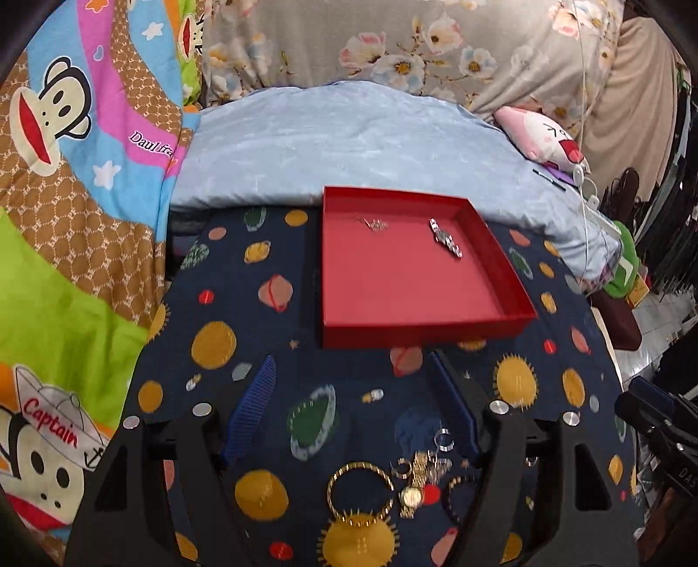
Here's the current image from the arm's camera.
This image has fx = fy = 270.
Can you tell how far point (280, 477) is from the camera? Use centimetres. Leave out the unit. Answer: 18
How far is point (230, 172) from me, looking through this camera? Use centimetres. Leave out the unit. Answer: 41
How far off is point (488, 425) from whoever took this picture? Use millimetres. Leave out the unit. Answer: 68
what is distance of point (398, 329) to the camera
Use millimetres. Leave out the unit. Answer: 239
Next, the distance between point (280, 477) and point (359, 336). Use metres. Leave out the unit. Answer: 0.15
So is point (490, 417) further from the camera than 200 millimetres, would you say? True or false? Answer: false
